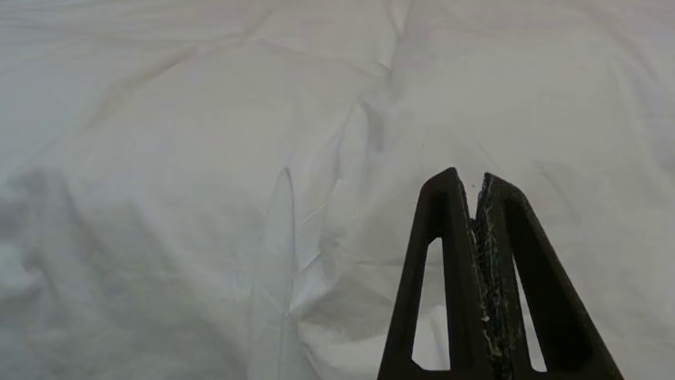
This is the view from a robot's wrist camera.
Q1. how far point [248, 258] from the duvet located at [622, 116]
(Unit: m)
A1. 0.254 meters.

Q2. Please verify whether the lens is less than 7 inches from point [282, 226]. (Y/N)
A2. N.

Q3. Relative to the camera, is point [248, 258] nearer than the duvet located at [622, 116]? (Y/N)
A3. N.

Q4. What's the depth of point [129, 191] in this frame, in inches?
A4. 17.0 inches.

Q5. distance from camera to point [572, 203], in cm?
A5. 31.9 centimeters.

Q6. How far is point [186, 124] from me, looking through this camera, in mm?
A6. 470 millimeters.

